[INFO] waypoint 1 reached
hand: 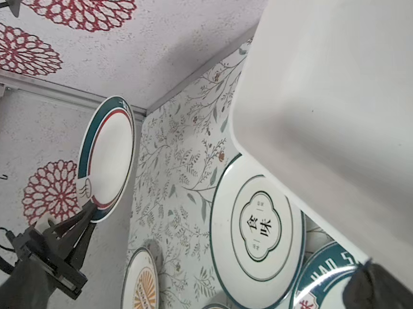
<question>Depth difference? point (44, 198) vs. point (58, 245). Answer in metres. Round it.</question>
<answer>roughly 0.37 m</answer>
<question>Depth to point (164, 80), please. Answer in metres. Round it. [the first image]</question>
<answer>roughly 0.77 m</answer>
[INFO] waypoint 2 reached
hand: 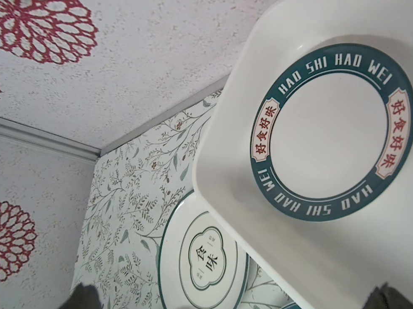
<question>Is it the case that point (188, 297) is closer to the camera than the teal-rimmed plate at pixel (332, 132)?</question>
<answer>nope</answer>
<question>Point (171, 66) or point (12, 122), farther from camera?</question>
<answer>point (12, 122)</answer>
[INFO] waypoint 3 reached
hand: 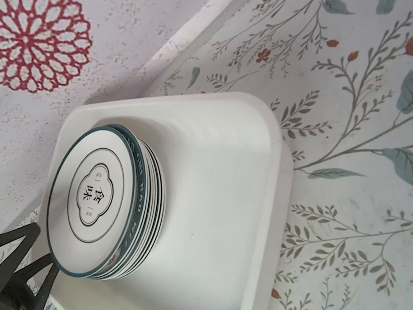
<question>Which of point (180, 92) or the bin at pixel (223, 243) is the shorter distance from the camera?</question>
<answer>the bin at pixel (223, 243)</answer>
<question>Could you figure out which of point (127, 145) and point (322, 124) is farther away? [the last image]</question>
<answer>point (127, 145)</answer>
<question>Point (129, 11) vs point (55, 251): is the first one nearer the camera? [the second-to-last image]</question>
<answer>yep</answer>
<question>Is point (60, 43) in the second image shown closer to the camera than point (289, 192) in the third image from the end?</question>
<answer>nope</answer>
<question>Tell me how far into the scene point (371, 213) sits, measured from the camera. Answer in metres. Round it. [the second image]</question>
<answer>roughly 0.25 m</answer>
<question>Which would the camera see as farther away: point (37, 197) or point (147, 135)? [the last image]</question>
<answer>point (37, 197)</answer>
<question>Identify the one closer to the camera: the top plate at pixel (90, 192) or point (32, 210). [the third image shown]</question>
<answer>the top plate at pixel (90, 192)</answer>
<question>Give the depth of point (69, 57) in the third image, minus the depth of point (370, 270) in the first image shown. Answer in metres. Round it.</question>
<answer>0.31 m</answer>
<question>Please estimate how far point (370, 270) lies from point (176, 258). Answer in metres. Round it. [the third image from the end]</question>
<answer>roughly 0.53 m</answer>
